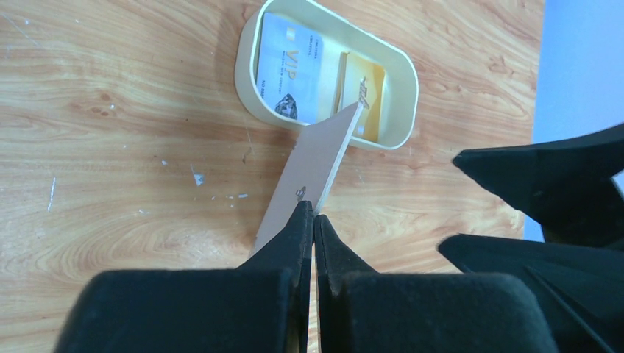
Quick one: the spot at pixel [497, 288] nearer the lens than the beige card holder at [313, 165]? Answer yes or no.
Yes.
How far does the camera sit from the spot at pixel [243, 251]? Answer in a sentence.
In this image, the depth of the spot at pixel [243, 251] is roughly 28.5 centimeters.
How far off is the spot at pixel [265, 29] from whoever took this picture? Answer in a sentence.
The camera sees the spot at pixel [265, 29] at a depth of 26.9 centimeters.
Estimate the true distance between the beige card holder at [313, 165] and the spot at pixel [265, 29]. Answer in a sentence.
The direct distance between the beige card holder at [313, 165] and the spot at pixel [265, 29] works out to 16.2 centimeters.
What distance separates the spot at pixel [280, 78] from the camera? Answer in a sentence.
Seen from the camera, the spot at pixel [280, 78] lies at a depth of 28.1 centimeters.
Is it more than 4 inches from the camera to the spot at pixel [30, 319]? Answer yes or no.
Yes.
